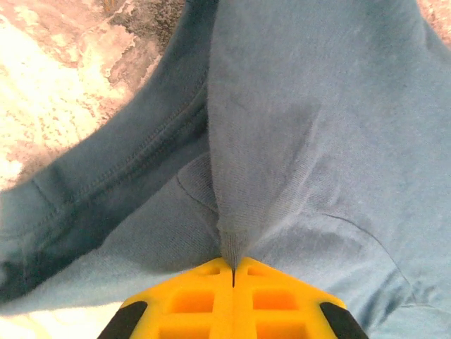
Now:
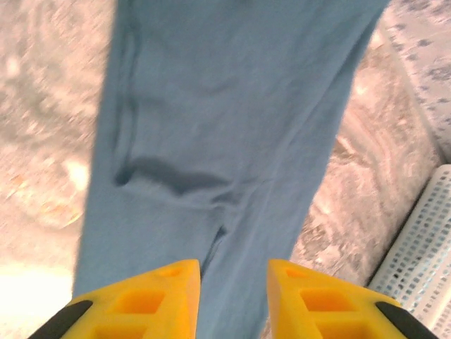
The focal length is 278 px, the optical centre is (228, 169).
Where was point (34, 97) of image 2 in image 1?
out of view
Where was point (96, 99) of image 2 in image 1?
out of view
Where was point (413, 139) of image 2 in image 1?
out of view
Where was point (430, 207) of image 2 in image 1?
out of view
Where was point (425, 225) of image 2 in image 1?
out of view
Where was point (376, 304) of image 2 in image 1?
on the gripper
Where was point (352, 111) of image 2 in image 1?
out of view
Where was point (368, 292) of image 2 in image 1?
on the gripper
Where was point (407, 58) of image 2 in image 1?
out of view
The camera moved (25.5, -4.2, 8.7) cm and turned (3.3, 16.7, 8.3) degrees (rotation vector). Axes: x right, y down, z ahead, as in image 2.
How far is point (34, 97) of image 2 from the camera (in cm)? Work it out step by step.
Same point in image 1: out of view, so can't triangulate
Depth ~ 14.6 cm
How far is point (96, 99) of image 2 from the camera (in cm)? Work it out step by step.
Same point in image 1: out of view, so can't triangulate
Depth ~ 16.2 cm
